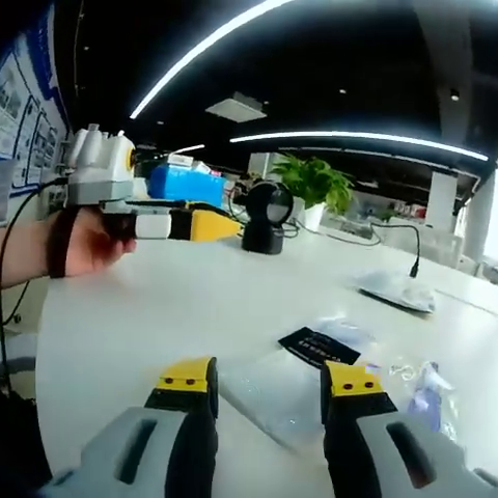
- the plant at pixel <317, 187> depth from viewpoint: 33 inches
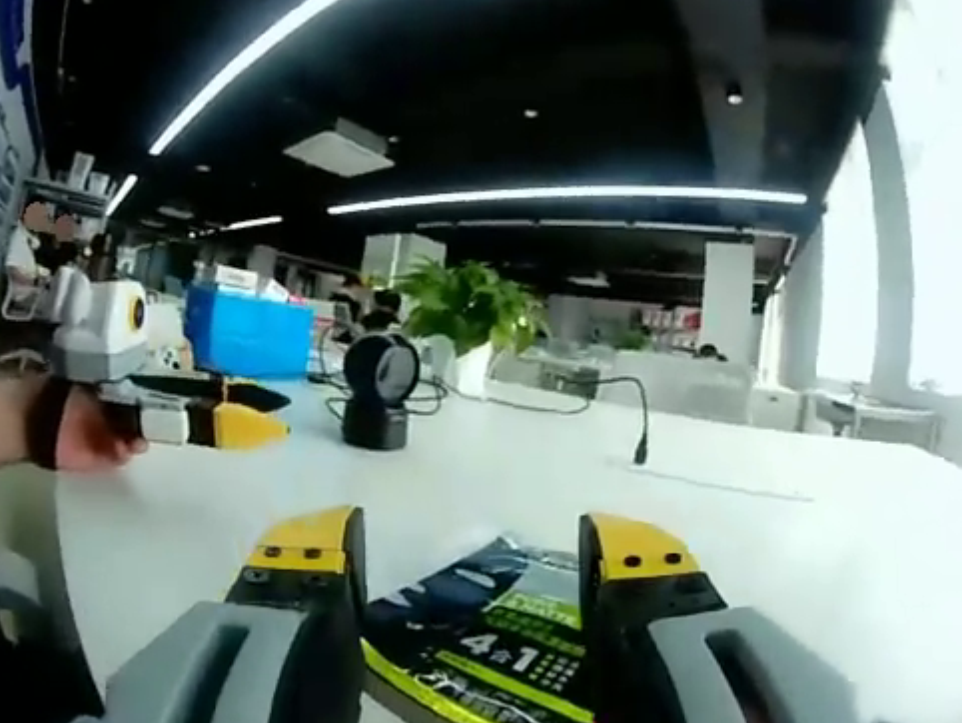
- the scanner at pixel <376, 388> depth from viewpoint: 18 inches
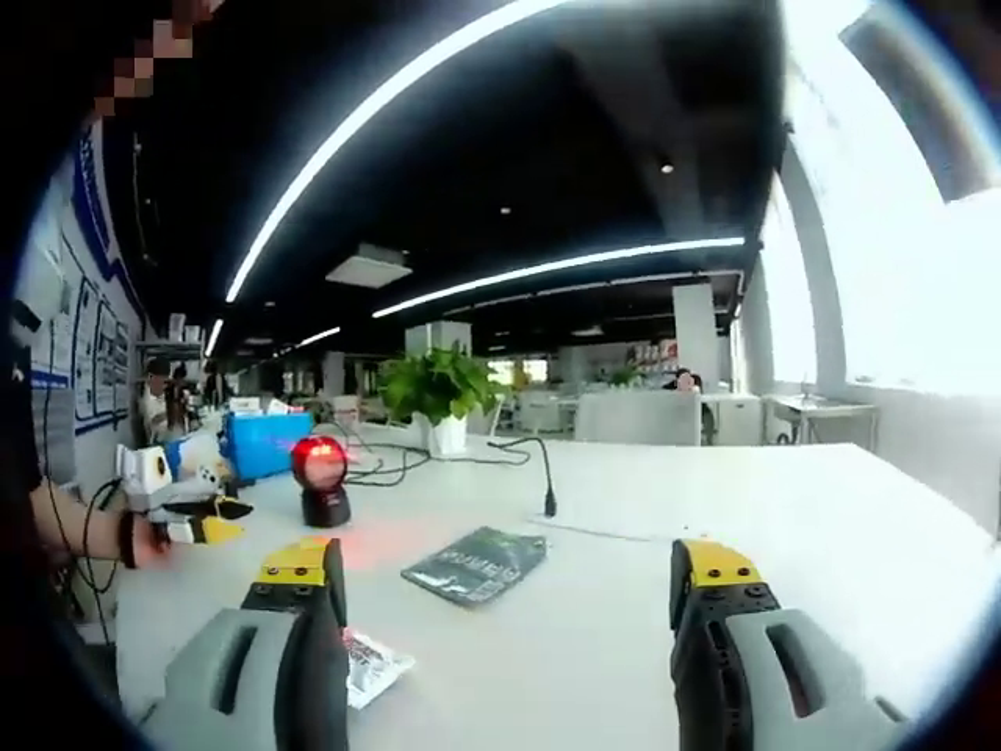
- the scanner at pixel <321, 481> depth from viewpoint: 16 inches
